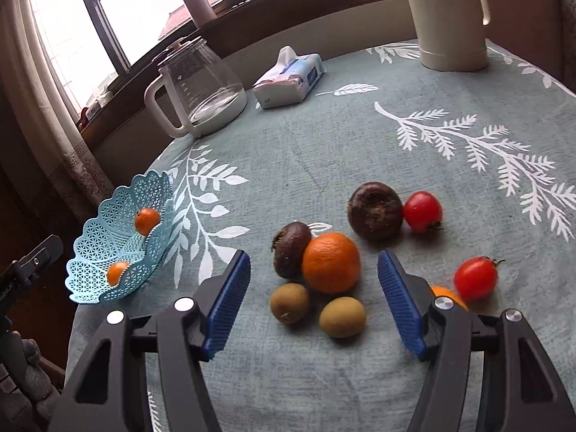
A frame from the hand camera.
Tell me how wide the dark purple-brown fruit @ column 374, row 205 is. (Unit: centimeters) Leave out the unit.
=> 3.9
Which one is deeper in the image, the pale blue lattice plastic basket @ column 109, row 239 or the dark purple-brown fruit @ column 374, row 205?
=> pale blue lattice plastic basket
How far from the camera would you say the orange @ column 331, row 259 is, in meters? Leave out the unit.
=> 0.147
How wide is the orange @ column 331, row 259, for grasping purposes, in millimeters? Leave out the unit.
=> 37
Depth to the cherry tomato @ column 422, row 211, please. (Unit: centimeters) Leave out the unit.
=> 15.9
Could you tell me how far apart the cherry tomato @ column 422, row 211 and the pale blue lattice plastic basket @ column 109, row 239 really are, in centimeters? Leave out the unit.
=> 41.7
